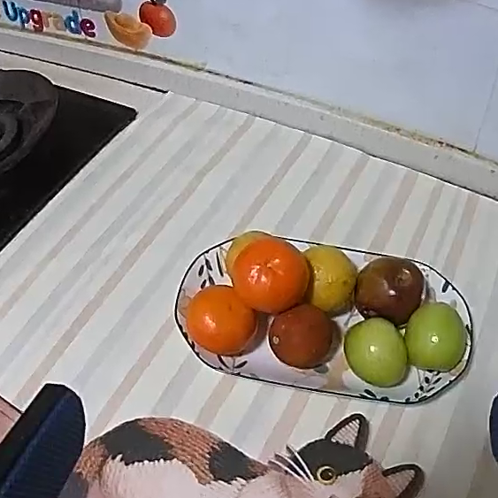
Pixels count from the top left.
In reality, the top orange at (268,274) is 64 mm wide.
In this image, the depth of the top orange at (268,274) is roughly 445 mm.
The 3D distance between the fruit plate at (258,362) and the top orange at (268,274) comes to 91 mm.
